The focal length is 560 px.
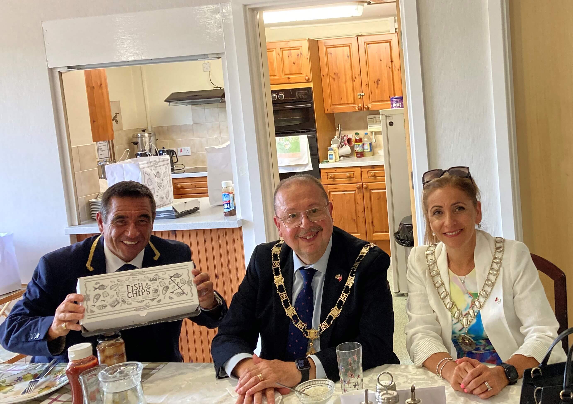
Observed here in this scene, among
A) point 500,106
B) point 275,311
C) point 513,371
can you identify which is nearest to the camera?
point 513,371

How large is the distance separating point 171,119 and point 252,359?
17.6 ft

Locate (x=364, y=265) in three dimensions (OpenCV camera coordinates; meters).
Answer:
(0.24, 0.19, 1.70)

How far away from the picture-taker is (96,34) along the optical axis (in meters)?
3.15

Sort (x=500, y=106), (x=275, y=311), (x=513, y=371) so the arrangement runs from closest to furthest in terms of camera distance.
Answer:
(x=513, y=371) < (x=275, y=311) < (x=500, y=106)

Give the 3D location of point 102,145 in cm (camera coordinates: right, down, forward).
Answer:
(-135, -41, 412)

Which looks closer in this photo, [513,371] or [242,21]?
[513,371]

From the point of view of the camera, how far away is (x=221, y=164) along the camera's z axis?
3.51 m

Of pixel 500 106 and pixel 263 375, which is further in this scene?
pixel 500 106

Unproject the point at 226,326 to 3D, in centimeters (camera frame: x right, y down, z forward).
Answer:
(-19, 39, 177)

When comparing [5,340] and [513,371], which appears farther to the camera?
[5,340]

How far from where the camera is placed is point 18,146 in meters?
3.33

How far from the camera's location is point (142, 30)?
122 inches

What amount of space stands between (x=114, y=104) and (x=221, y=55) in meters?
3.51

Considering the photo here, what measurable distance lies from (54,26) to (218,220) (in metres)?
1.43

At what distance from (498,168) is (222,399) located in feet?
6.63

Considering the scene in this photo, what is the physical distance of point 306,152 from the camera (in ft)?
19.7

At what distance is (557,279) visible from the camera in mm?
1746

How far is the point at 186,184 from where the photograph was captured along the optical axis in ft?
18.7

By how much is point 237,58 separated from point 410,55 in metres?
0.91

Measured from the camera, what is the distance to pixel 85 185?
3.47m

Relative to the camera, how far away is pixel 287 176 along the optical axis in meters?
6.19

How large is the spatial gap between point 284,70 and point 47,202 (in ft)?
11.2
